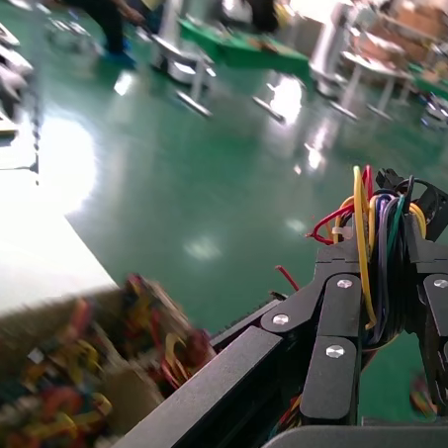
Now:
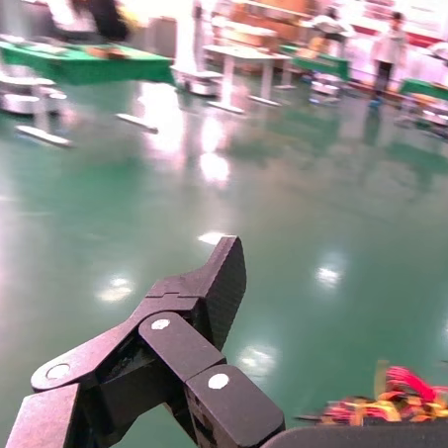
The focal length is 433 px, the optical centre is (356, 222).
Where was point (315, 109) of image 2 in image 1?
[424, 130]
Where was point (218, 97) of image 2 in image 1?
[339, 100]
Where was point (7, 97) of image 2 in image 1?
[174, 65]
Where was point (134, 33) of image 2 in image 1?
[281, 28]
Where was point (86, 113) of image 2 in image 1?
[227, 91]
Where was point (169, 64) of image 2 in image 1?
[307, 63]
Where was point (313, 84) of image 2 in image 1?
[428, 106]
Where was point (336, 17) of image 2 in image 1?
out of view
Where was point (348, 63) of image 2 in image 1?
out of view
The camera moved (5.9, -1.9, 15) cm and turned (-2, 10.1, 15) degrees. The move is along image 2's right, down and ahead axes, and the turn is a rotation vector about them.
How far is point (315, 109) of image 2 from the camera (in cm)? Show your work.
Match in image 1: (424, 130)
Lens distortion: small
With the camera's turn undone = (424, 130) rotated by (2, -10.1, -15) degrees = (320, 110)
Parallax in x = 320 - 315 = 5 px, too small to triangulate
Depth ~ 551.2 cm
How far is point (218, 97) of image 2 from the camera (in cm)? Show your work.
Match in image 1: (339, 100)
Lens distortion: small
With the camera's turn undone = (339, 100) rotated by (2, -10.1, -15) degrees = (227, 99)
Parallax in x = 227 - 218 = 9 px, too small to triangulate
Depth ~ 507.2 cm
